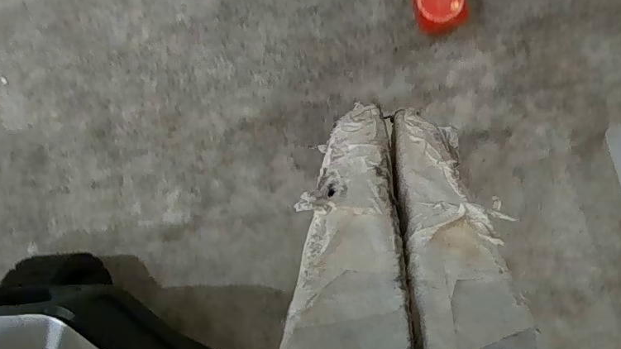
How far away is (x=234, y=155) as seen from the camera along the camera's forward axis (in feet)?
1.940

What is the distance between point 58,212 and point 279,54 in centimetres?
31.2

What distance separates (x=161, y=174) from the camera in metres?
0.604

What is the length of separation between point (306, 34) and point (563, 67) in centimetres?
27.5

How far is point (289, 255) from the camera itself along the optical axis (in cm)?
58.8

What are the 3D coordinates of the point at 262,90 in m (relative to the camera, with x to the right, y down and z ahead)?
(-0.052, -0.092, 0.583)

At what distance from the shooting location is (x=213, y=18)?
58.8 centimetres

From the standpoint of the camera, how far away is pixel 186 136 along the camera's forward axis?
598mm

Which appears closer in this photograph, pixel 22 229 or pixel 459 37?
pixel 459 37

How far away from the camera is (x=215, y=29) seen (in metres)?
0.588

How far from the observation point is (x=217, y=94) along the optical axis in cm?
59.1

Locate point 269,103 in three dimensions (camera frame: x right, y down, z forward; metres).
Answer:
(-0.044, -0.078, 0.583)

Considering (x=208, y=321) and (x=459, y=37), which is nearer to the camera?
(x=459, y=37)

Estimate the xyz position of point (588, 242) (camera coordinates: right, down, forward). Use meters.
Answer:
(0.291, 0.072, 0.540)

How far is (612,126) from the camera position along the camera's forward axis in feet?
1.701

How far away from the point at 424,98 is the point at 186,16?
0.278 m

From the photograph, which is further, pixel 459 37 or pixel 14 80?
pixel 14 80

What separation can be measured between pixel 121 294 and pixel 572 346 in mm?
449

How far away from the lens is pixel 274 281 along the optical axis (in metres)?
0.591

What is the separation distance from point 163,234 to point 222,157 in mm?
110

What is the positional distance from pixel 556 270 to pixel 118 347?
0.428 meters
